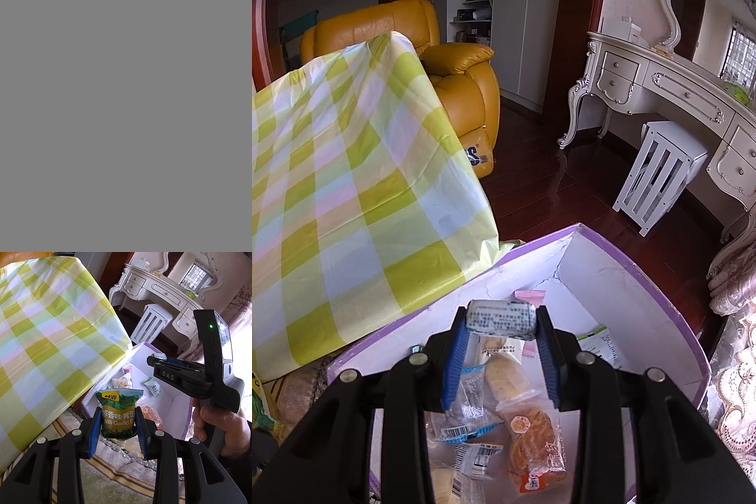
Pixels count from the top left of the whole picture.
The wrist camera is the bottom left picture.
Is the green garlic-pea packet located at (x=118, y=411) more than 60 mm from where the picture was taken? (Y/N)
Y
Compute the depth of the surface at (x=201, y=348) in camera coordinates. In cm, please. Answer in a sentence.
The distance from the camera to the surface at (x=201, y=348) is 100.7 cm.
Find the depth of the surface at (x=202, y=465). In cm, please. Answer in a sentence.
The surface at (x=202, y=465) lies at roughly 4.8 cm from the camera.
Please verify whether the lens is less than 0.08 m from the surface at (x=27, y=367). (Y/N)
N
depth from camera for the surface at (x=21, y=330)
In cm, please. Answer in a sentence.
The distance from the camera to the surface at (x=21, y=330) is 17.9 cm.
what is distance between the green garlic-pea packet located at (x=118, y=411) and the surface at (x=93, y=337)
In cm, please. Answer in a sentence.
Going straight from the green garlic-pea packet located at (x=118, y=411) to the surface at (x=93, y=337) covers 20.2 cm.
